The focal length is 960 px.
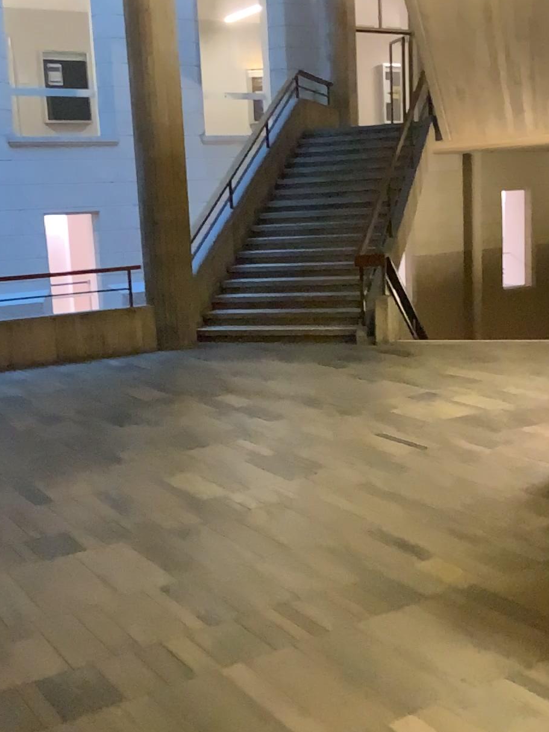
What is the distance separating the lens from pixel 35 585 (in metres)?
3.96

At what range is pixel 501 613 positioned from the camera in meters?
3.54

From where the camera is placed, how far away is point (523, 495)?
483 cm

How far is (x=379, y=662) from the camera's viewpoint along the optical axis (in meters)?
3.22

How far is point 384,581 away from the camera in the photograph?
3.88 m

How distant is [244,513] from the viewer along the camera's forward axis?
4.75 metres

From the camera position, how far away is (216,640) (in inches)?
135

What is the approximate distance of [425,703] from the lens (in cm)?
295
